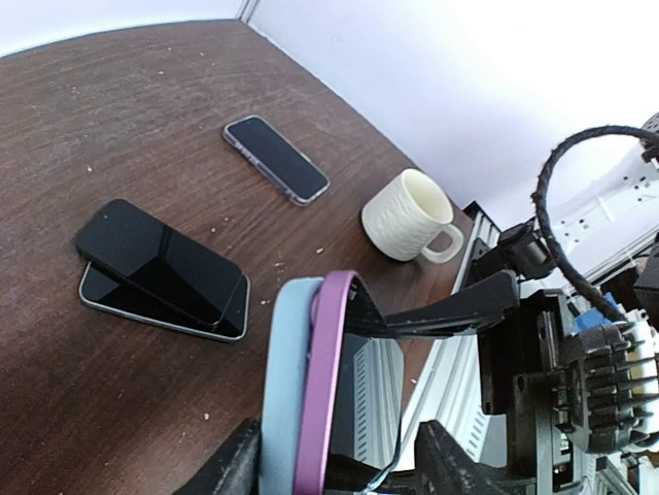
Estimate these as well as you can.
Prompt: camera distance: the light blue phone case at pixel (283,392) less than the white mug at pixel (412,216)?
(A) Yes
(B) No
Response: A

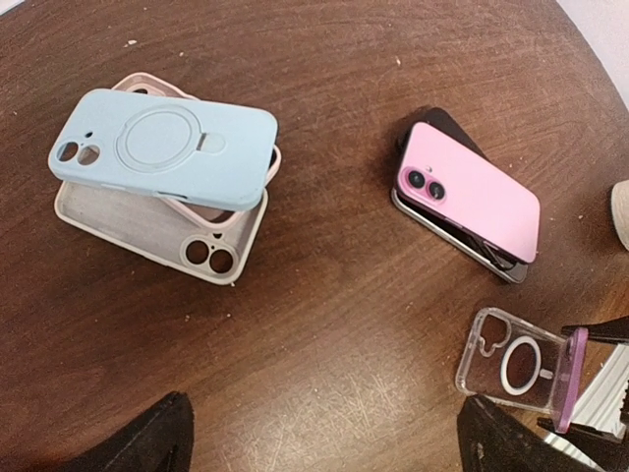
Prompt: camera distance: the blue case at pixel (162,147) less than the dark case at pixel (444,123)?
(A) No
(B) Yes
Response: B

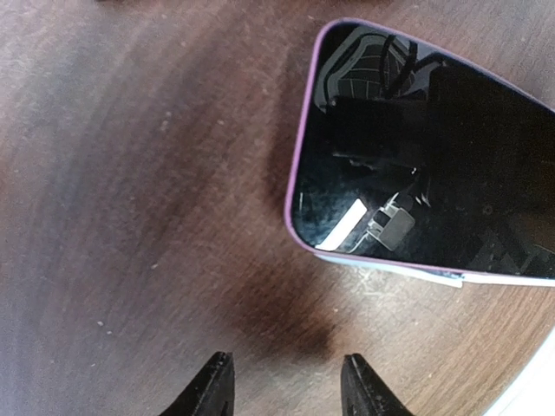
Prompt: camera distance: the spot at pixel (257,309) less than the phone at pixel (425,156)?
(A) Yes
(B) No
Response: B

